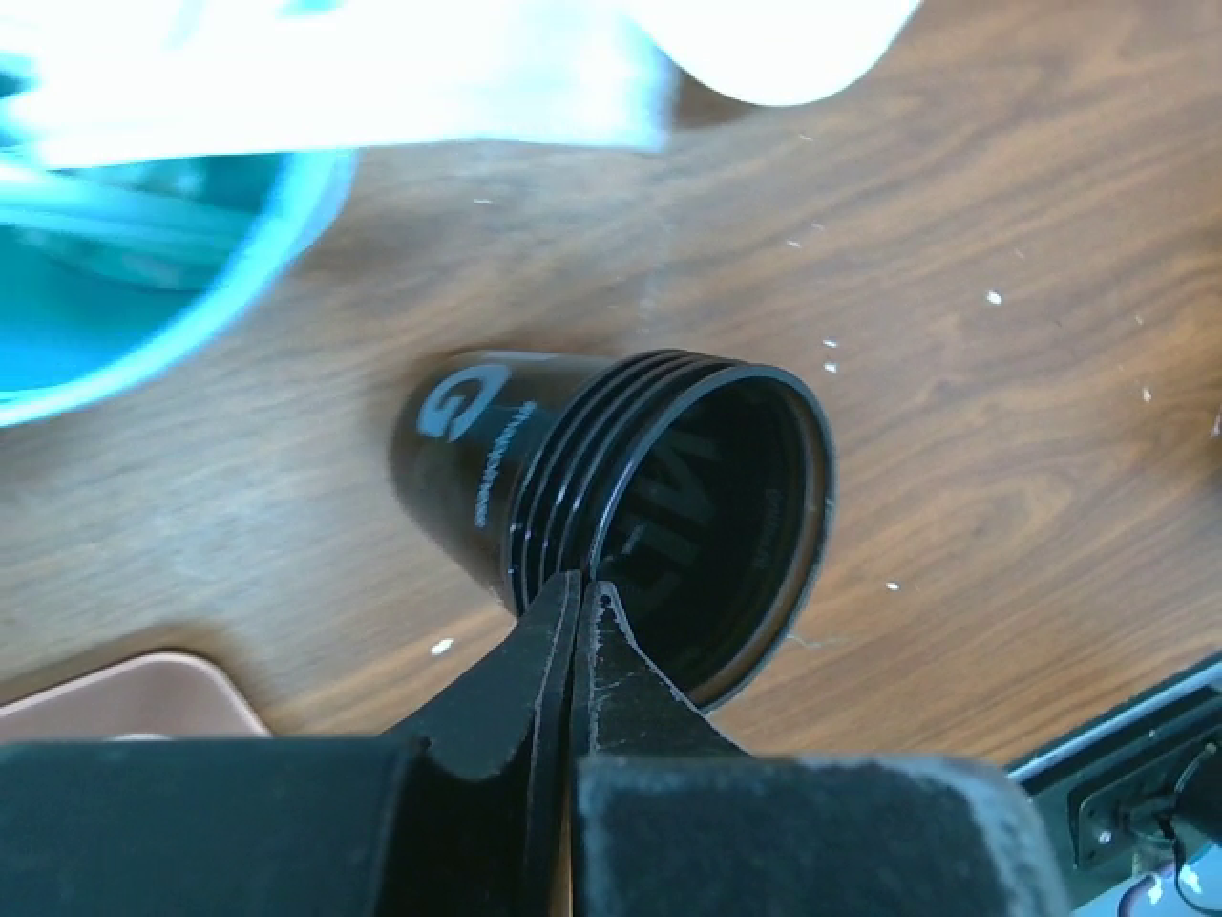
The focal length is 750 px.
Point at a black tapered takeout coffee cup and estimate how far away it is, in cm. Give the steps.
Position in the image: (663, 472)
Opposite edges: (427, 379), (814, 575)
Span in the image = sqrt((814 - 427)**2 + (575 - 379)**2) = 434 px
Real span ~ 13.5 cm
Depth = focal length * real span / span in the image = 750 * 13.5 / 434 = 23.3 cm
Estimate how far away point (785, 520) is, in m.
0.209
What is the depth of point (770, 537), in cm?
21.1
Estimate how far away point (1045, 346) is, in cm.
34.3
